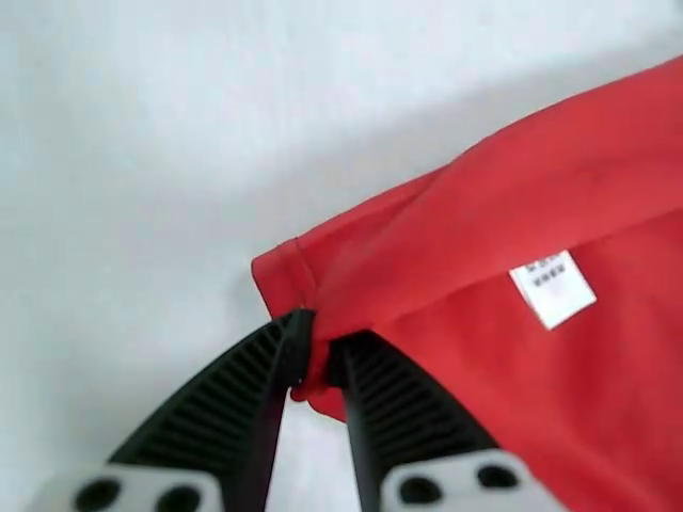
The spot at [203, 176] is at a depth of 17 centimeters.
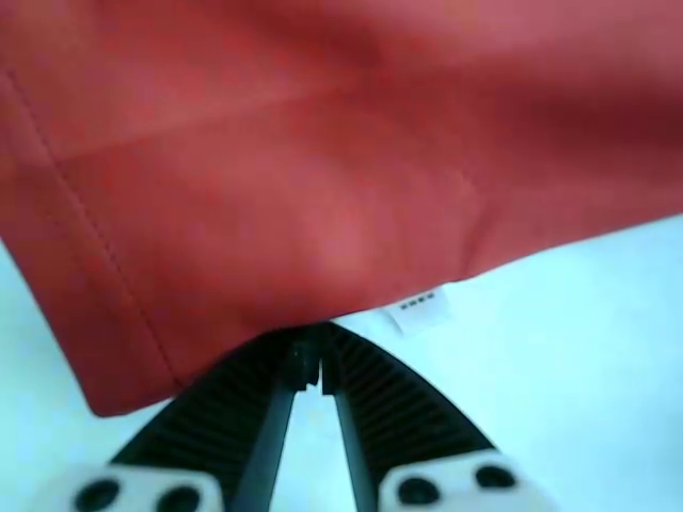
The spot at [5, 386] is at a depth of 12 centimeters.
